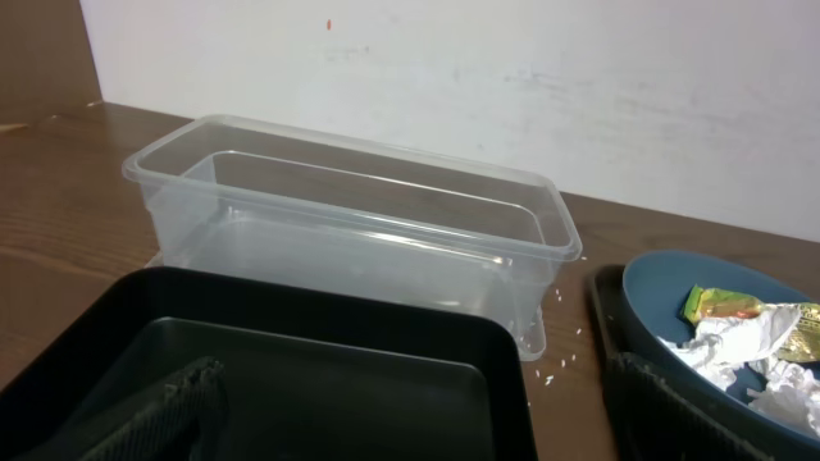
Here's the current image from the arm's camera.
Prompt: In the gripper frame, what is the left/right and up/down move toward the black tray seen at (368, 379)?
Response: Shift it 3.0 centimetres left and 14.4 centimetres down.

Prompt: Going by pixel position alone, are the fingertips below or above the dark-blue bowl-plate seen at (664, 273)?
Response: The fingertips appear below the dark-blue bowl-plate seen at (664, 273) in the picture.

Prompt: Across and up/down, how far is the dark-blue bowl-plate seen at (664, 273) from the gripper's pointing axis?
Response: Move the gripper 24.4 centimetres right and 14.1 centimetres down.

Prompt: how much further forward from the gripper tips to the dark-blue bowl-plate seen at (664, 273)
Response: About 27.2 centimetres, forward only.

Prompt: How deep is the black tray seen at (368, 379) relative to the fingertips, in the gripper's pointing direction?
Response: 14.0 centimetres or so.

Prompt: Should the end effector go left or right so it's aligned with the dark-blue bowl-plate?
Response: Right, judging by the image.

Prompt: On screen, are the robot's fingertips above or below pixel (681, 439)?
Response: In the image, the robot's fingertips are above pixel (681, 439).

